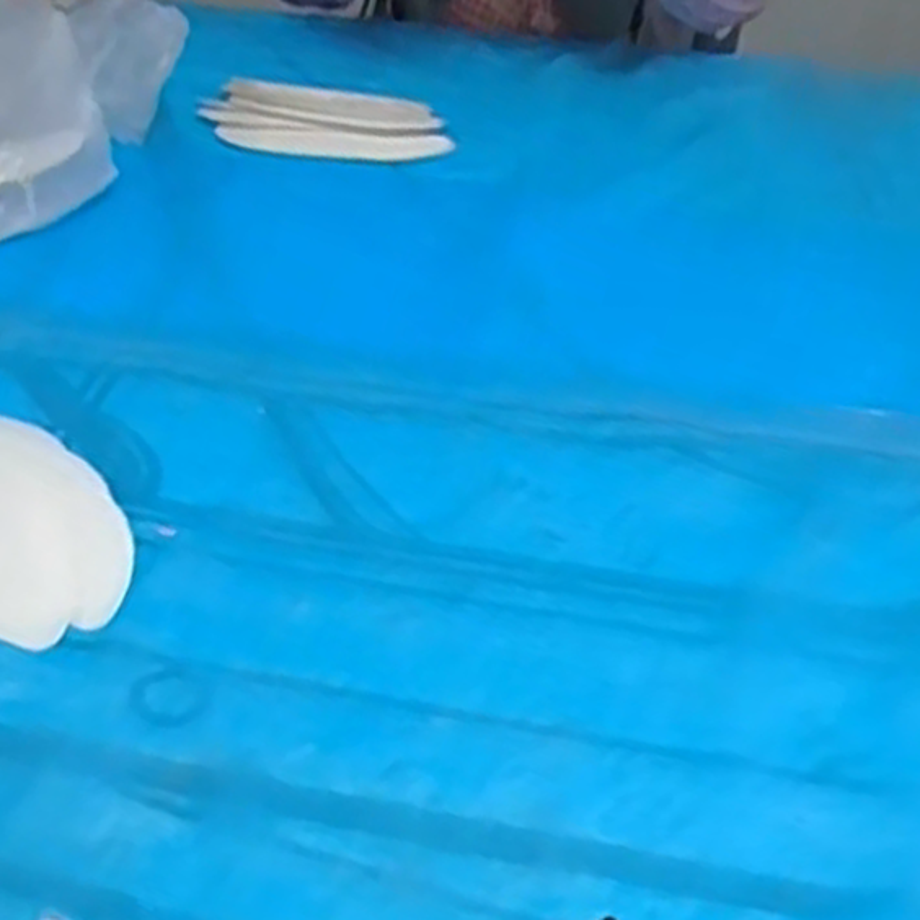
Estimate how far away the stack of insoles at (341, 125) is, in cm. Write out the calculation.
Edge pixels: (197, 112), (454, 143)
Real span ≈ 19.8 cm
Apparent span = √((454 - 197)² + (143 - 112)²) = 259 px
Focal length ≈ 1270 px
Distance from the camera = focal length × real span / apparent span = 1270 × 19.8 / 259 = 97.1 cm
